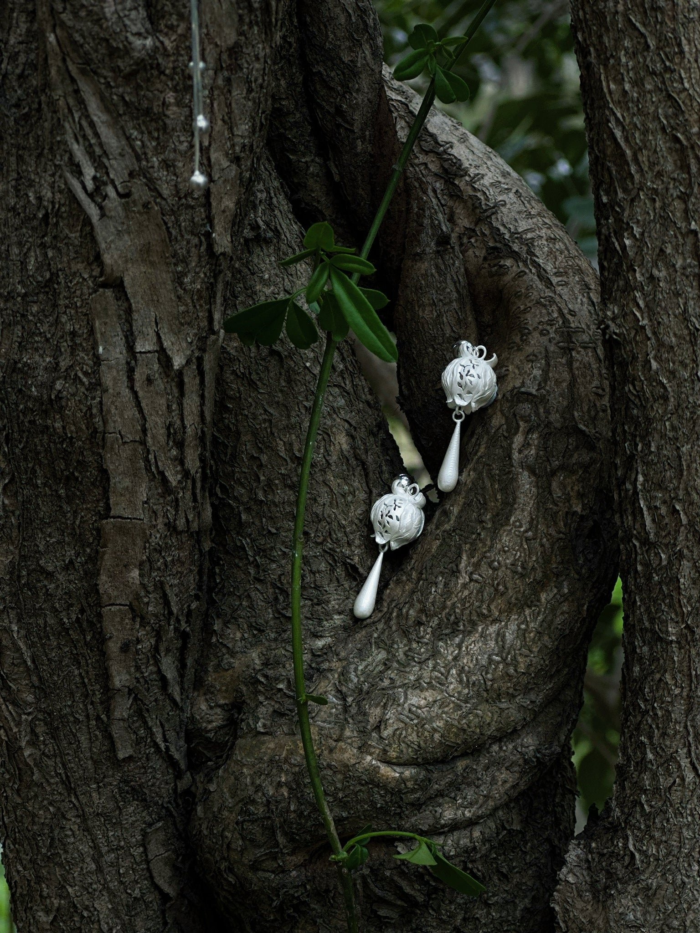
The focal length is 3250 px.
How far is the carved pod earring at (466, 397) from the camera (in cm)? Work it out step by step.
Edges: (459, 342), (453, 489)
True span ≈ 5.0 cm
Span in pixels = √((459 − 453)² + (489 − 342)²) = 147 px
Distance from the camera = focal length × true span ÷ span in pixels = 3250 × 5.0 ÷ 147 = 110.5 cm
